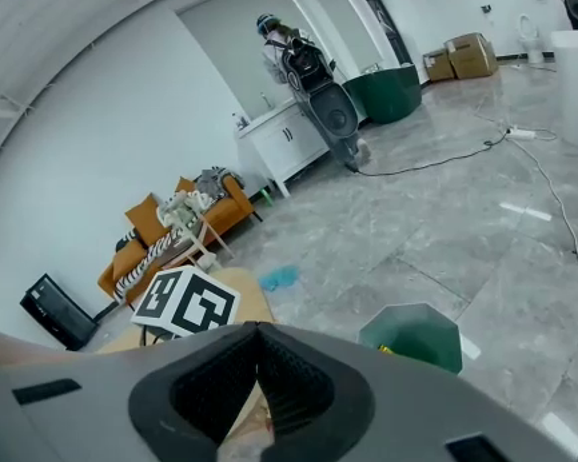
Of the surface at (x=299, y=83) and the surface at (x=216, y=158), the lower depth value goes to the surface at (x=299, y=83).
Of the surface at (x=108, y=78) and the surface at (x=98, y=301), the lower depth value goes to the surface at (x=108, y=78).
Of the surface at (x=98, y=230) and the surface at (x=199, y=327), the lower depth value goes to the surface at (x=199, y=327).
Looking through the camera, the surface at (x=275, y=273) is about 1.2 m away.
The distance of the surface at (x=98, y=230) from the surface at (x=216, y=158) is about 1.7 m.
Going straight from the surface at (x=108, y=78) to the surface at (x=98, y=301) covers 2.8 m.
